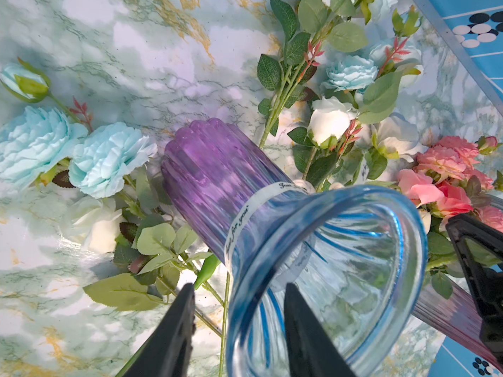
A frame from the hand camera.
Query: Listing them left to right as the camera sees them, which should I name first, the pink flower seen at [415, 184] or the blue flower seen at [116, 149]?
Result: the blue flower
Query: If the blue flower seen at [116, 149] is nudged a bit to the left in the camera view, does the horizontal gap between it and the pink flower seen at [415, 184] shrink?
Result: no
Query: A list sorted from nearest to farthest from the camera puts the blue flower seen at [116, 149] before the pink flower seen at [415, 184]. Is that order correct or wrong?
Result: correct
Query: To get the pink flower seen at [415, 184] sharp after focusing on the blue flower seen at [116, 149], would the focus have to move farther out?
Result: yes
